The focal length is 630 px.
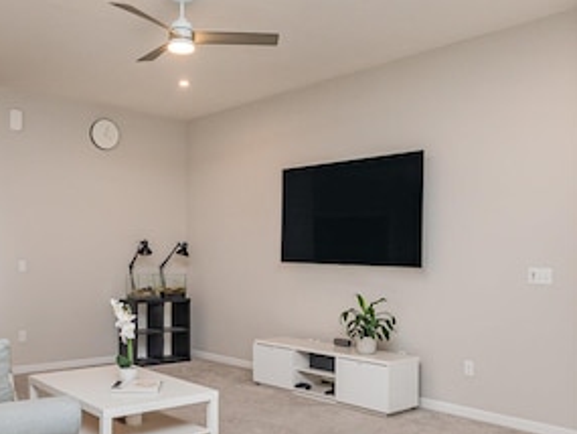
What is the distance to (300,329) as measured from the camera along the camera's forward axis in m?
6.19

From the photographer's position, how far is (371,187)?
550cm

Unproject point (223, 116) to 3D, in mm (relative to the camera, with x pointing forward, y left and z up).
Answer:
(7114, 755, 1110)

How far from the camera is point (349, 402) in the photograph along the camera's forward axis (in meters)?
5.04

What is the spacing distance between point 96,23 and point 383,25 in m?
2.03

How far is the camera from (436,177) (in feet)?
17.0

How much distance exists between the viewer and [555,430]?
4379mm

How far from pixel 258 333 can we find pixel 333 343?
1.13m

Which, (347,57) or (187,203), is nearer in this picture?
(347,57)

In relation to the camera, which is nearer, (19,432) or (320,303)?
(19,432)

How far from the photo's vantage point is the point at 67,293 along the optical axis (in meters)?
6.48

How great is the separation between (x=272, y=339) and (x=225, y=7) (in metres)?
3.17

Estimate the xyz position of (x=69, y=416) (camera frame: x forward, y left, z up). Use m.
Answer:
(2.58, 0.94, -0.86)

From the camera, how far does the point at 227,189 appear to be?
23.1 feet

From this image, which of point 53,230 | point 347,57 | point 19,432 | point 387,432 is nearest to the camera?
point 19,432

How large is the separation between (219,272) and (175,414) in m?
2.68

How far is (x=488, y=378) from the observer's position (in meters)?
4.76

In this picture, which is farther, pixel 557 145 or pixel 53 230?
pixel 53 230

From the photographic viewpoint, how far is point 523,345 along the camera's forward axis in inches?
181

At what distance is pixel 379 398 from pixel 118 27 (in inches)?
132

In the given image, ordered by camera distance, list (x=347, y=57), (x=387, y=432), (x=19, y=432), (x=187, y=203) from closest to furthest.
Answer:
(x=19, y=432) → (x=387, y=432) → (x=347, y=57) → (x=187, y=203)

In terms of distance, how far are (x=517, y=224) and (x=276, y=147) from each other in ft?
8.63

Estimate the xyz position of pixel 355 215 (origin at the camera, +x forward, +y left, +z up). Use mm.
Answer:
(5610, -557, -3)
